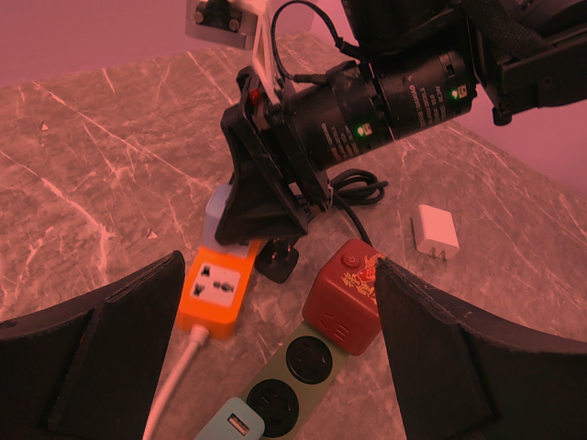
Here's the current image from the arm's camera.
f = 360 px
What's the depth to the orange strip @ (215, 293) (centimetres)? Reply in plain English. It's roughly 28.7 centimetres from the lens.
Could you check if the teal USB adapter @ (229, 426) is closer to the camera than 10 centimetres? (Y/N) N
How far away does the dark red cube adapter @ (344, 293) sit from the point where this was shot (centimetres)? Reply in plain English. 24.3 centimetres.
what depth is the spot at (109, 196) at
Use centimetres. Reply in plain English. The spot at (109, 196) sits about 36.2 centimetres away.
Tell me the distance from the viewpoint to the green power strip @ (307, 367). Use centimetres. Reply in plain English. Close to 26.7 centimetres.
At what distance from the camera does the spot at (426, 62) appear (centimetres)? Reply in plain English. Around 20.7 centimetres.
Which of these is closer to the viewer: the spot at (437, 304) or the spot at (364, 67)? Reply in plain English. The spot at (437, 304), by the look of it.
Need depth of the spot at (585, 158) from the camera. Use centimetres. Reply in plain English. 62.0 centimetres, roughly.
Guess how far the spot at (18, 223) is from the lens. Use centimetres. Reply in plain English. 31.7 centimetres or so.
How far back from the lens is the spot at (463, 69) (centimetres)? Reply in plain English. Estimated at 20.3 centimetres.
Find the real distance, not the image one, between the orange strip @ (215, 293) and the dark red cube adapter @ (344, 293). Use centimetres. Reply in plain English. Close to 10.6 centimetres.
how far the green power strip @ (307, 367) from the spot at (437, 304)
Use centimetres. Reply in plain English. About 19.6 centimetres apart.
